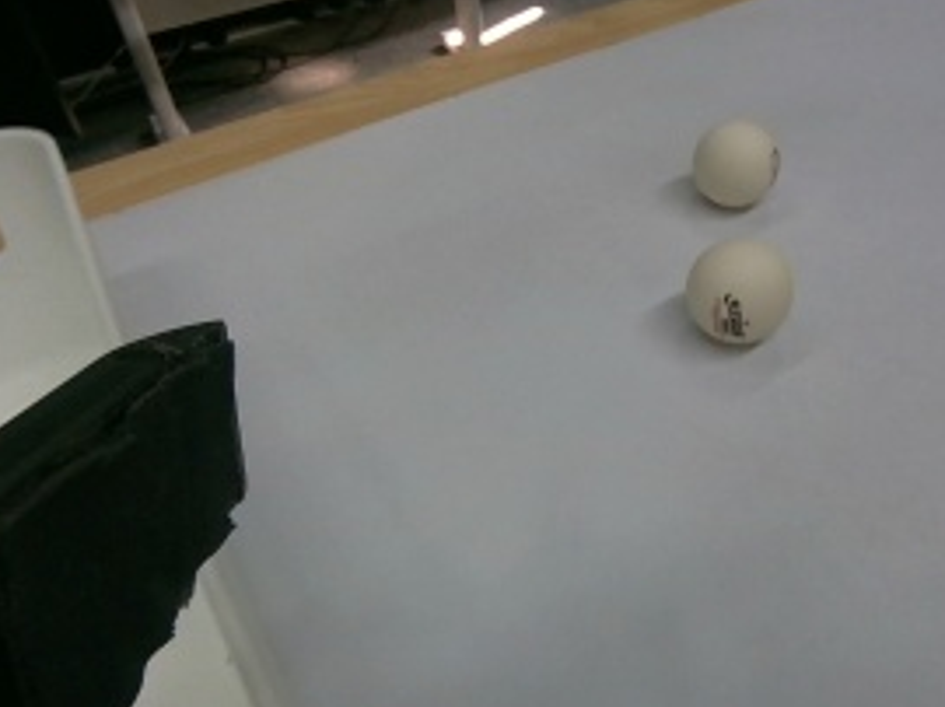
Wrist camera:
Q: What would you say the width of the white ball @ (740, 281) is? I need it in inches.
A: approximately 1.5 inches
